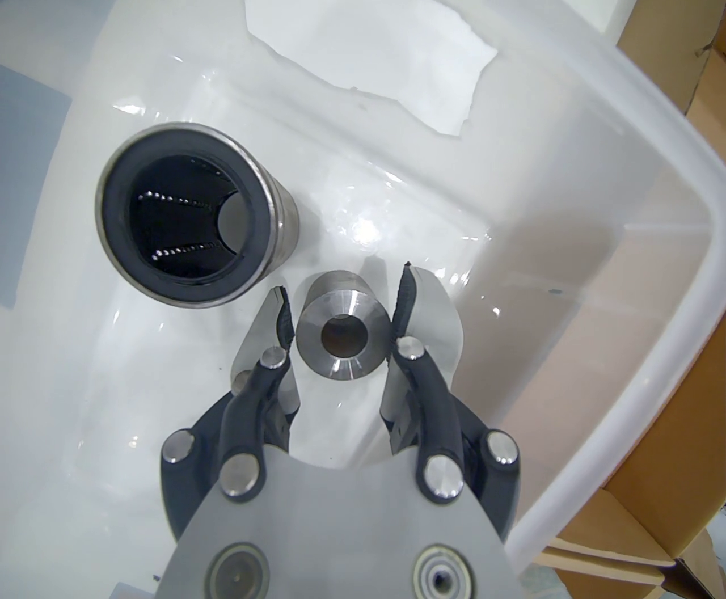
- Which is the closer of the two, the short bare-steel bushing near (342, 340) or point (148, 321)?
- the short bare-steel bushing near (342, 340)
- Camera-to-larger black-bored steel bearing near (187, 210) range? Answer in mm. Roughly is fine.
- 107 millimeters
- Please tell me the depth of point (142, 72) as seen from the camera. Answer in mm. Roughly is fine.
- 120 millimeters
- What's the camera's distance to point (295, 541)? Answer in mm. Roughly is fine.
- 48 millimeters
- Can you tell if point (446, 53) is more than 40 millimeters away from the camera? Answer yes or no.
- yes
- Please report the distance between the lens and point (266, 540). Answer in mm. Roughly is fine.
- 47 millimeters
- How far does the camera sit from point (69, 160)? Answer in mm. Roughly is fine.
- 125 millimeters
